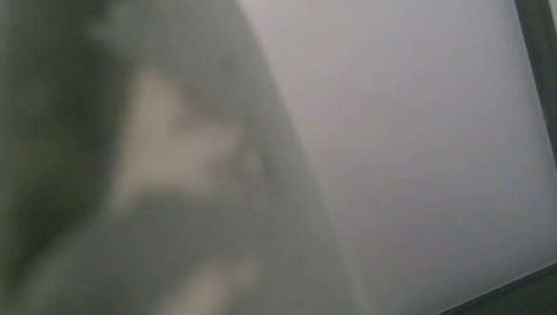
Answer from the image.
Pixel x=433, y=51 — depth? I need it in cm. 65.8 cm
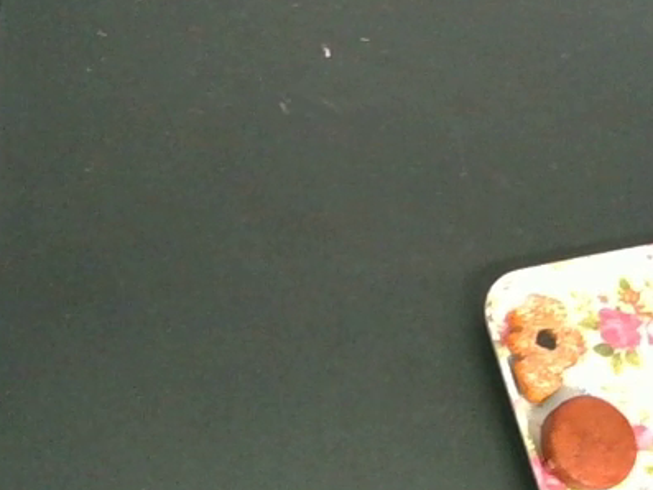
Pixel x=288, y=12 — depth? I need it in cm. 44.5 cm
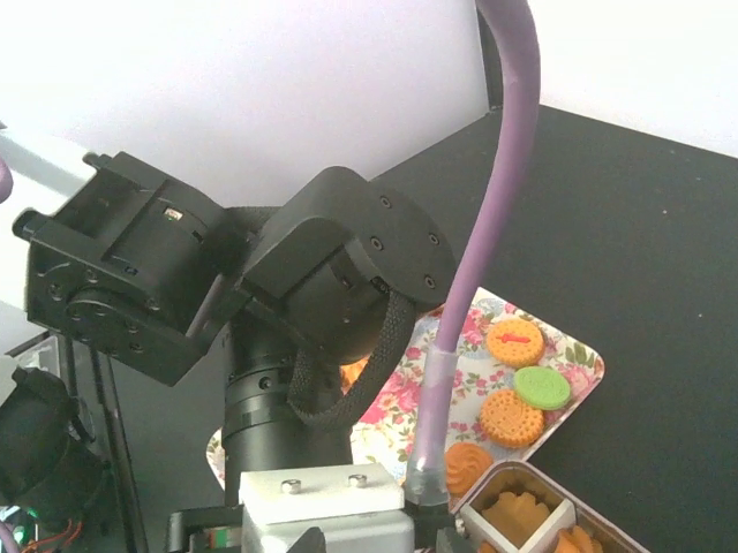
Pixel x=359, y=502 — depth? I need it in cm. 13.4 cm
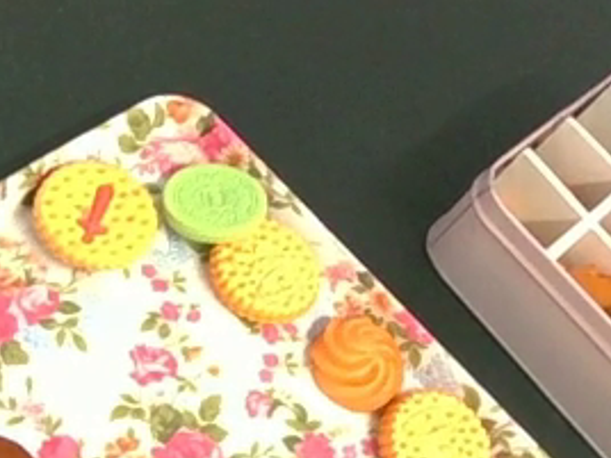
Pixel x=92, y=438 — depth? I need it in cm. 35.8 cm
